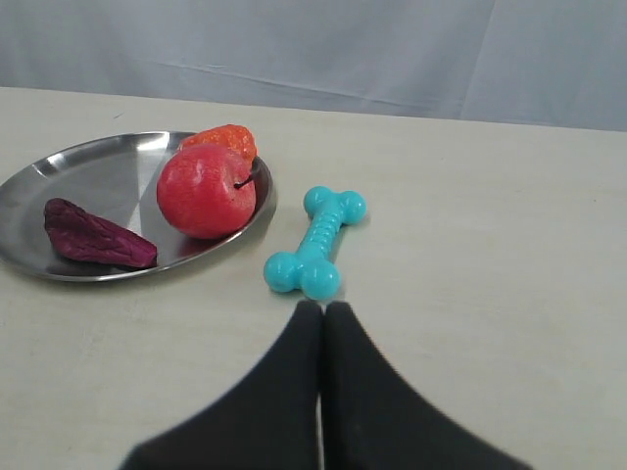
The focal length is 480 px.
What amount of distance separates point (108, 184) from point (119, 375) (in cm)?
24.8

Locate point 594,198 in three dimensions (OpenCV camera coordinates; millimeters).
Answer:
(284, -17, 492)

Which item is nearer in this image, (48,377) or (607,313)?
(48,377)

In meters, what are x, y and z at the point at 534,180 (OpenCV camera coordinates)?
(0.237, -0.037, 0.521)

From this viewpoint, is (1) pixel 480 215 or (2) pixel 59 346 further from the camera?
(1) pixel 480 215

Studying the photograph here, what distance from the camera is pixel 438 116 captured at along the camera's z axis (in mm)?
1055

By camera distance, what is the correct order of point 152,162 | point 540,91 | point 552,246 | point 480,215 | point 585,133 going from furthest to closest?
1. point 540,91
2. point 585,133
3. point 152,162
4. point 480,215
5. point 552,246

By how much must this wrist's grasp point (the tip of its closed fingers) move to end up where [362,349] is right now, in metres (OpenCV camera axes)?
(0.008, -0.008, -0.028)

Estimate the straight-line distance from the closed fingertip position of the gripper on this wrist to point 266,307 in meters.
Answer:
0.25

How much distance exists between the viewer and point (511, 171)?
53.6cm

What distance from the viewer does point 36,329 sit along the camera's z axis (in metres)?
0.34

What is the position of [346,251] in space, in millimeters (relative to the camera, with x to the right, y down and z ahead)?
(29, 31, 418)

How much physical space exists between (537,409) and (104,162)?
47.4cm

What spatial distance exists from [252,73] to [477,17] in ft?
1.55

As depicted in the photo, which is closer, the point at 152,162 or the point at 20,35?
the point at 152,162

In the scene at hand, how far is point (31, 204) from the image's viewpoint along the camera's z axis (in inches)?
18.38

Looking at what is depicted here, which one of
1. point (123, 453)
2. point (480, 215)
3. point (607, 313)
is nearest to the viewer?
point (123, 453)

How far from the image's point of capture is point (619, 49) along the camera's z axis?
36.29 inches

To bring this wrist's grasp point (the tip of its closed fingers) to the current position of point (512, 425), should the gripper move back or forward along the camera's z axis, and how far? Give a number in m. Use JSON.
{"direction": "forward", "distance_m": 0.165}

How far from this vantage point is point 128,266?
1.287ft

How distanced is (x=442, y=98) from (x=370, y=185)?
1.993ft

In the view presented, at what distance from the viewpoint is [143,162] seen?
540 millimetres

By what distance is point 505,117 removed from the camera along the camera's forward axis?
103.3cm

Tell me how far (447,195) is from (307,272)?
205 mm

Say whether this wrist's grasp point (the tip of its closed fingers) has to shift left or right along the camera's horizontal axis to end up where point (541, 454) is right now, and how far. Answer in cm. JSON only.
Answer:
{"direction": "right", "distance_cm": 12.5}

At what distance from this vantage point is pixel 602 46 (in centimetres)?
92.4

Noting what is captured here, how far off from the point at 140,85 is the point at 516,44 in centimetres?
79.8
